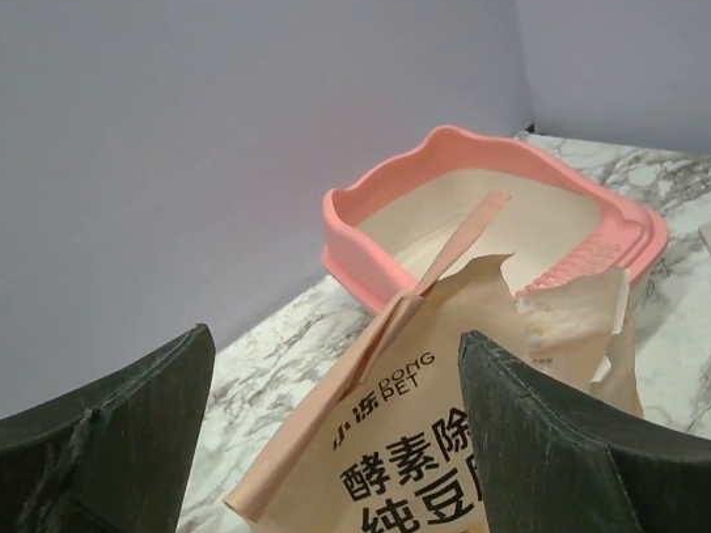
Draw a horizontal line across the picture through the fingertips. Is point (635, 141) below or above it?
Point (635, 141) appears above the fingertips in the picture.
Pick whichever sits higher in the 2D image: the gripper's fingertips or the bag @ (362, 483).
In the 2D image, the gripper's fingertips appear higher than the bag @ (362, 483).
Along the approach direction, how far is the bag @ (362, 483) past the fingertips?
Something like 0.005 metres.
